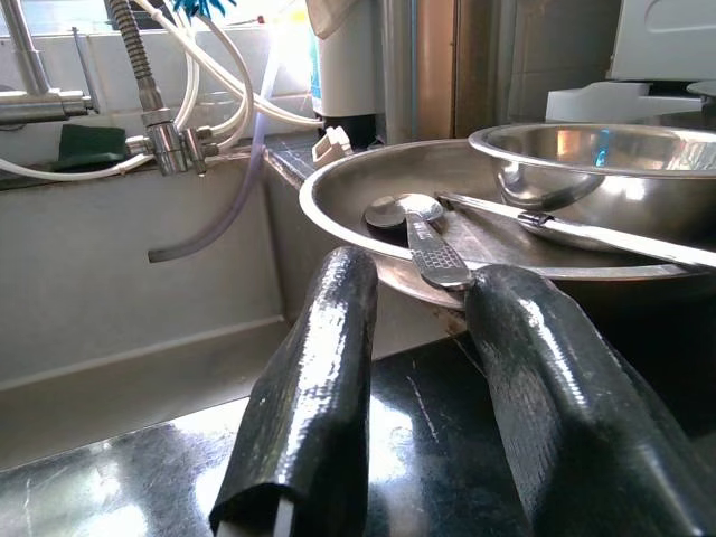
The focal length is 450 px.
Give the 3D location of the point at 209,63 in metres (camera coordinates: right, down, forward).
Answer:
(-0.151, -0.202, 0.458)

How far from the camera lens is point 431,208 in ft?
0.773

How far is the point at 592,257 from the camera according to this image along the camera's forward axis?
0.185 m

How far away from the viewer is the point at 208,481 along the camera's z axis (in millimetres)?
106

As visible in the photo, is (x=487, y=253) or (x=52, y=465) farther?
(x=487, y=253)

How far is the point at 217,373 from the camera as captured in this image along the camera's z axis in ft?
1.783

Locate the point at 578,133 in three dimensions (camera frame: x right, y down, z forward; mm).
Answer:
(120, -69, 243)

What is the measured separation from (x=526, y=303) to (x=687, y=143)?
0.658ft

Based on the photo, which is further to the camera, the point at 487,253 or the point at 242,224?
the point at 242,224

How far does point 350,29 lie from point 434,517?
0.434 meters

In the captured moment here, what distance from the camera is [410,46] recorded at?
14.23 inches

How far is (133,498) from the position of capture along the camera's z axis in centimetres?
10.3

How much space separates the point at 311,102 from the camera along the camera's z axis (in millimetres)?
565

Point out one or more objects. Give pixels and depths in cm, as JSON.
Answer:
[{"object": "spoon", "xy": [416, 229], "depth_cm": 16.6}]

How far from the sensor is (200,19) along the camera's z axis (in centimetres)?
39.3

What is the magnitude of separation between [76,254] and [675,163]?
21.92 inches

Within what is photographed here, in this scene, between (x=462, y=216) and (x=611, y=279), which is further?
(x=462, y=216)

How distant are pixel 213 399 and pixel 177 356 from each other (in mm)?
110
